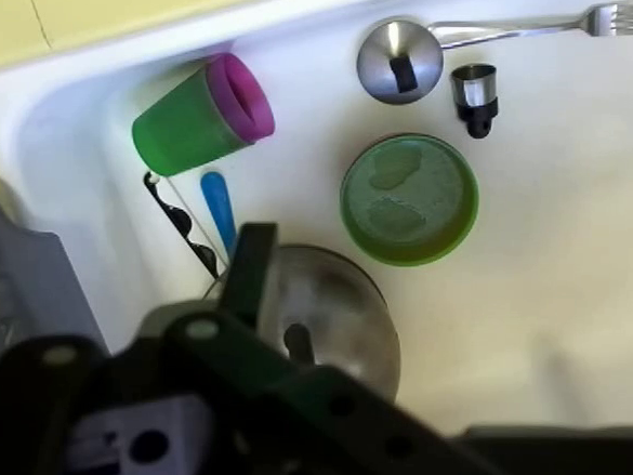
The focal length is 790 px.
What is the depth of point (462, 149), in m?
0.710
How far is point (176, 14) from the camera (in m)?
0.480
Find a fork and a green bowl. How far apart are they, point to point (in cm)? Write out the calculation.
Fork: at (614, 18), depth ≈ 66.6 cm
Green bowl: at (406, 183), depth ≈ 68.9 cm
Gap in the image plane ≈ 22.1 cm
Depth gap = 68.9 − 66.6 = 2.3 cm
Distance = √(gap in the image plane² + depth gap²) = √(22.1² + 2.3²) = 22.2 cm
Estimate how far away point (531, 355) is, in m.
0.784
